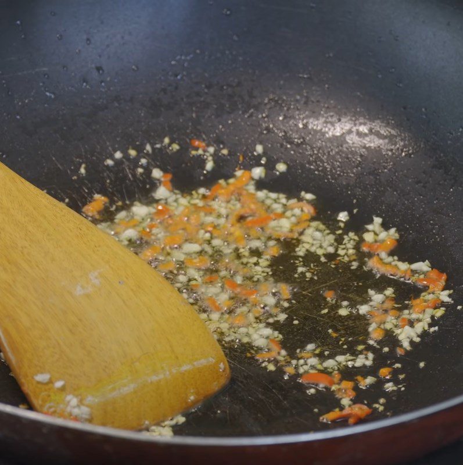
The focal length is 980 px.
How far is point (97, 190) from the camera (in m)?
0.401
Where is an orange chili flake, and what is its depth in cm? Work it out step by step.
Location: (348, 414)
Endpoints: (319, 419), (372, 410)
Apparent span = sqrt((372 - 319)^2 + (419 - 410)^2) = 54 px
Physical span ≈ 1.7 cm
Depth = focal length * physical span / apparent span = 980 * 1.7 / 54 = 30.9 cm
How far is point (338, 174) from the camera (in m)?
0.411
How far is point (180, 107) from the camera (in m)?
0.431
